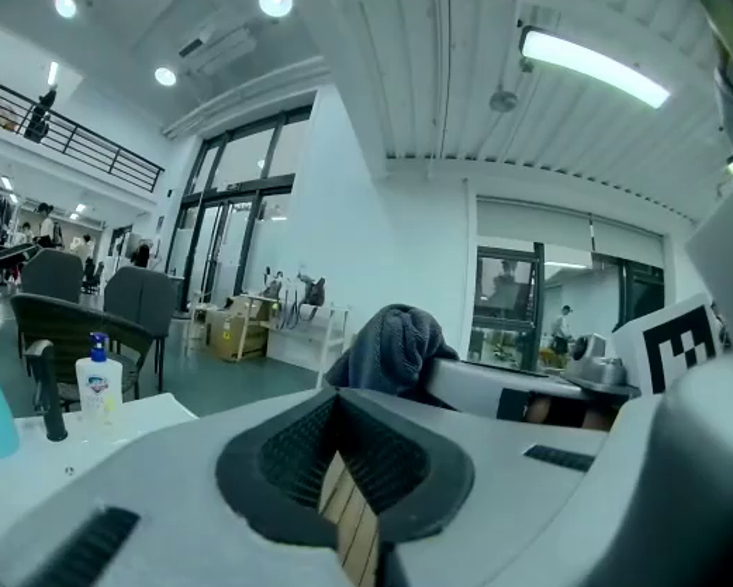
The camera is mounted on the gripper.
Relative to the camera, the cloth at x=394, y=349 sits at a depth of 0.4 ft.
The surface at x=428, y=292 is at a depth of 7.6 ft.
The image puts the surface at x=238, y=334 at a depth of 6.6 ft.
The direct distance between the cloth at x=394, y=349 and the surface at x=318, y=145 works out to 11.9 ft.
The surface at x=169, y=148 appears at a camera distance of 11.8 ft.
